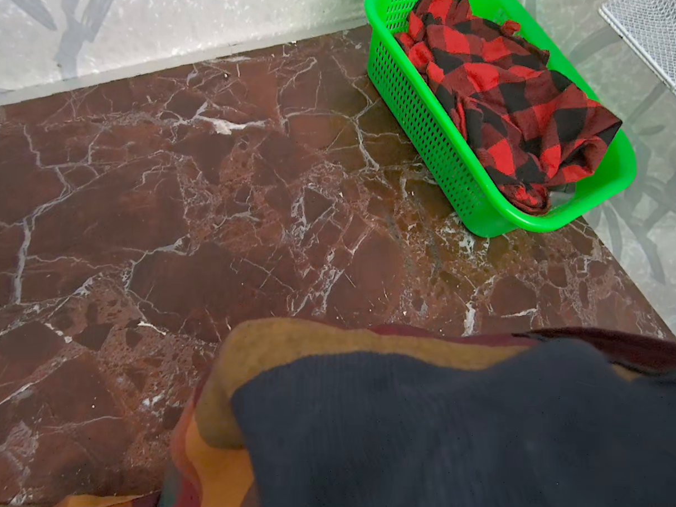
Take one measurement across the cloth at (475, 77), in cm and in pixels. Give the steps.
Real size ~ 31.4 cm
Opposite edges: (409, 15), (583, 178)
Size in pixels = sqrt((583 - 409)**2 + (178 - 15)**2) = 238 px
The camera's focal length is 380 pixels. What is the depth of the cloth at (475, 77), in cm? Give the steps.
Distance = focal length * real size / size in pixels = 380 * 31.4 / 238 = 50.1 cm
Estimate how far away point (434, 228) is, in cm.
49.2
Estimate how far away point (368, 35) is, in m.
0.60
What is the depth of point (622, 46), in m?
0.51
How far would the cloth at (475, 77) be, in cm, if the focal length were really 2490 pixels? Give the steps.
Distance = focal length * real size / size in pixels = 2490 * 31.4 / 238 = 328.5 cm
